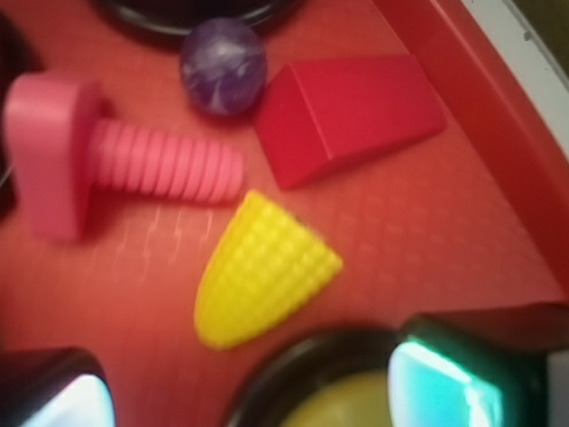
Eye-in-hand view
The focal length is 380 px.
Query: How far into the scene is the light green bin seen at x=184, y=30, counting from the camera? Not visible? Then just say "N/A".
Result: N/A
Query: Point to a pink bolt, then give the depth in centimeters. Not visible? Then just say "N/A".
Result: x=103, y=161, 9.4 centimeters
